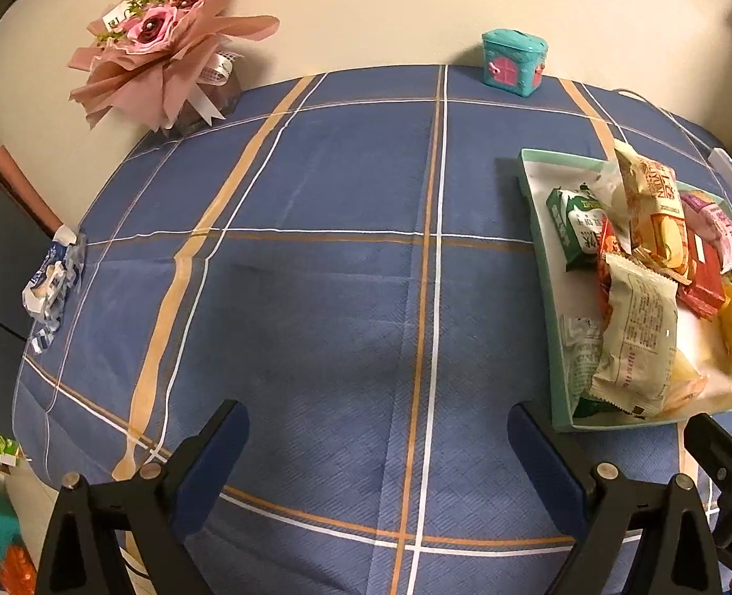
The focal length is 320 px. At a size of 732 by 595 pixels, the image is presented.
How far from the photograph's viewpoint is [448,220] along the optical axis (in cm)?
24.8

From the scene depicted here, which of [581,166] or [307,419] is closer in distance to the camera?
[307,419]

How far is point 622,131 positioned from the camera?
0.276m

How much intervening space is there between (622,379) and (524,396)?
0.064 m

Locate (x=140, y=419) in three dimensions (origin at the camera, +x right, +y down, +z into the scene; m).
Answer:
(-0.191, 0.099, 0.206)

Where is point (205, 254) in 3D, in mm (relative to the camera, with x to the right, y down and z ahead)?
(-154, -43, 279)

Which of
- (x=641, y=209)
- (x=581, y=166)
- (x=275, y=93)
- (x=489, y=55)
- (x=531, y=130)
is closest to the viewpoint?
(x=641, y=209)

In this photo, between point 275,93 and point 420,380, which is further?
point 275,93

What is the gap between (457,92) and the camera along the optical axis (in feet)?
1.153

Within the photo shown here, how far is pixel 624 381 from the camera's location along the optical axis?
0.122 metres

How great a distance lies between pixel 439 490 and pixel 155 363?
0.244 metres

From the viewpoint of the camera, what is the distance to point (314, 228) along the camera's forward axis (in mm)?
269

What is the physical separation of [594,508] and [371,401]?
0.492 feet

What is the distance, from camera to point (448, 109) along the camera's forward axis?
0.328 meters

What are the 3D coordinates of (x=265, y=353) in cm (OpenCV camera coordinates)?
(-7.2, 3.9, 21.8)

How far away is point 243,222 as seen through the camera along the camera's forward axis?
290 millimetres

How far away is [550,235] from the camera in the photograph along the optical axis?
0.220m

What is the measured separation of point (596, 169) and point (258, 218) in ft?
1.074

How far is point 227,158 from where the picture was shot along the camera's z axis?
0.364 metres

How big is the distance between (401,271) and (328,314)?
6.1 centimetres

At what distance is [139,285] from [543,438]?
36.4 centimetres

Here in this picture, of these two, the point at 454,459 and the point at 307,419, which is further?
the point at 307,419

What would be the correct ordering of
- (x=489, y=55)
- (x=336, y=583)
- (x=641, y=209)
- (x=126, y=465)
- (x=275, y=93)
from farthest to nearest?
(x=275, y=93) → (x=489, y=55) → (x=126, y=465) → (x=641, y=209) → (x=336, y=583)
